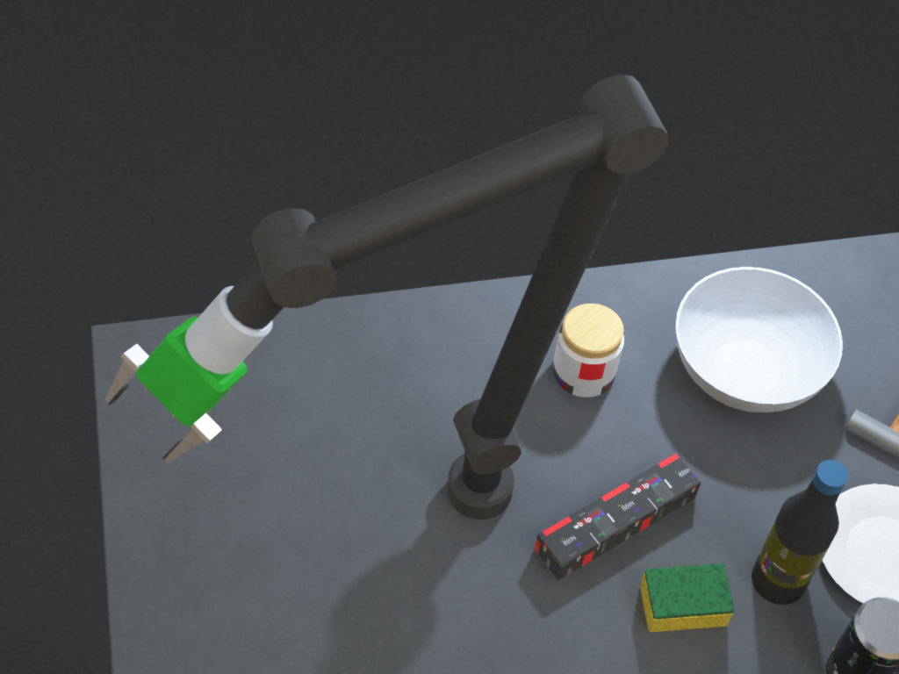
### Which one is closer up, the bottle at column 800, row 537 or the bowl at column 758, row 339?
The bottle is the nearer one.

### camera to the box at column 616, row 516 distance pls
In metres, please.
The camera is 1.67 m from the box at column 616, row 516.

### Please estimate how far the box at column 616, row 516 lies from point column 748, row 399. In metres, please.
0.20 m

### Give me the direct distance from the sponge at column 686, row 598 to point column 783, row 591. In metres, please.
About 0.11 m apart.

